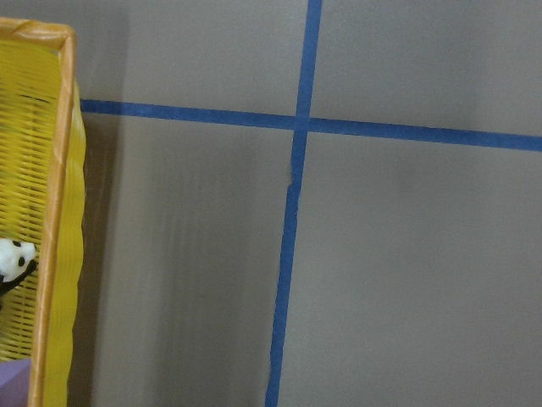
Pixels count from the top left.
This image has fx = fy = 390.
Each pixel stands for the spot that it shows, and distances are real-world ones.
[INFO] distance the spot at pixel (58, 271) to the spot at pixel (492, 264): 297 mm.
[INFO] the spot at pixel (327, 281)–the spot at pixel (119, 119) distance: 201 mm.
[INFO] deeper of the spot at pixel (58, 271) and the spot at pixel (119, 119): The spot at pixel (119, 119).
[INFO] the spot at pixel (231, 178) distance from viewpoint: 296 mm.
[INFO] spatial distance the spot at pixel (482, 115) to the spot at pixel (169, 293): 264 mm.
